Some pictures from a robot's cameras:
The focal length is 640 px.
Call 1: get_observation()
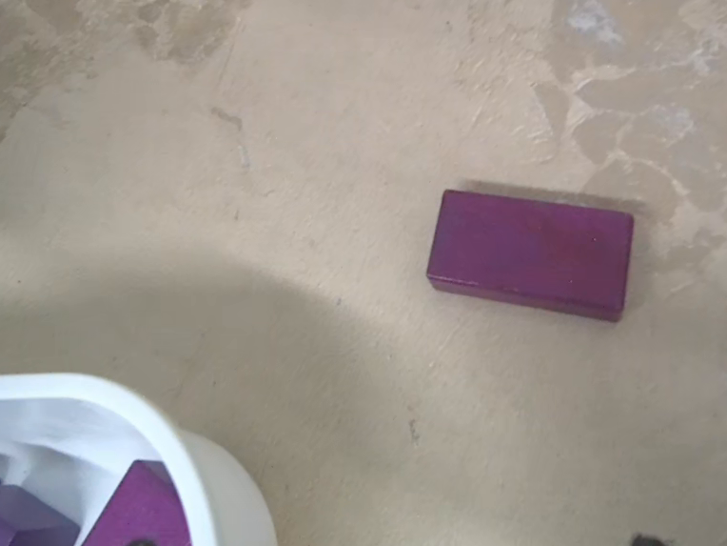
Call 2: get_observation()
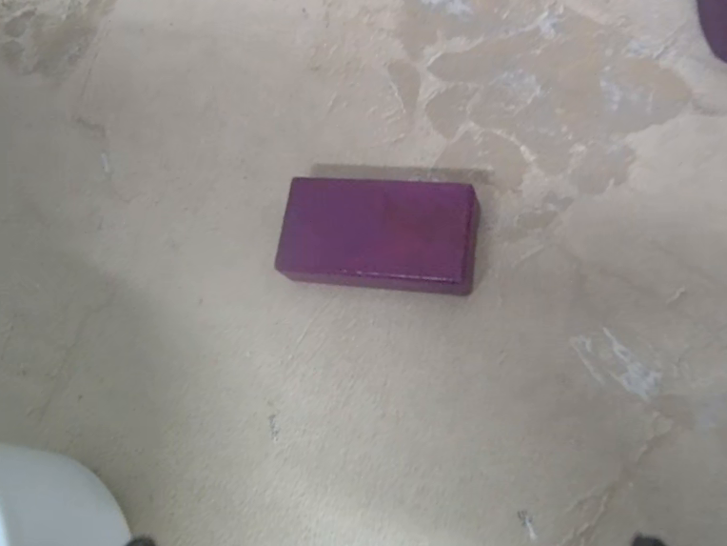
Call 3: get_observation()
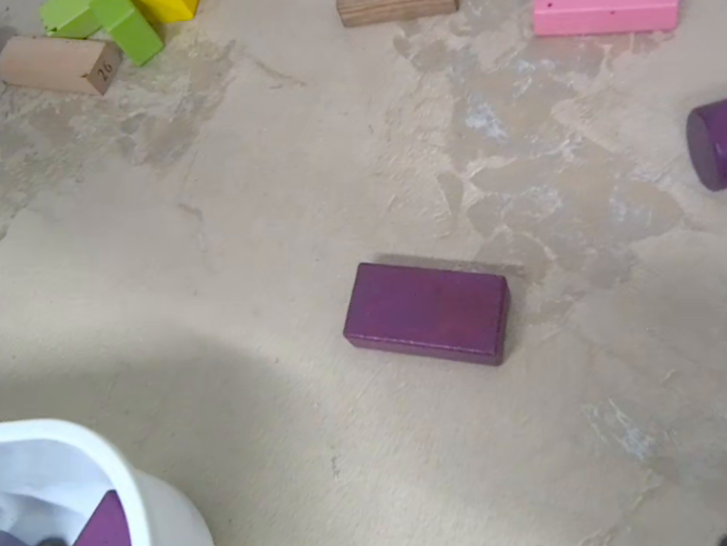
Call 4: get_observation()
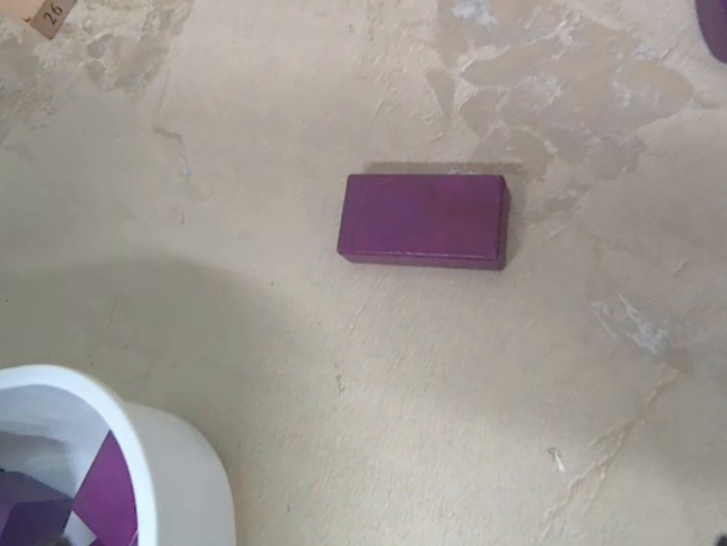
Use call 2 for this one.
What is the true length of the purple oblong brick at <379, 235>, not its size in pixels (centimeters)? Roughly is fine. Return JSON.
{"value_cm": 6}
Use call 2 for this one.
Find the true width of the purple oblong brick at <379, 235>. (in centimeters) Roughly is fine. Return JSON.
{"value_cm": 3}
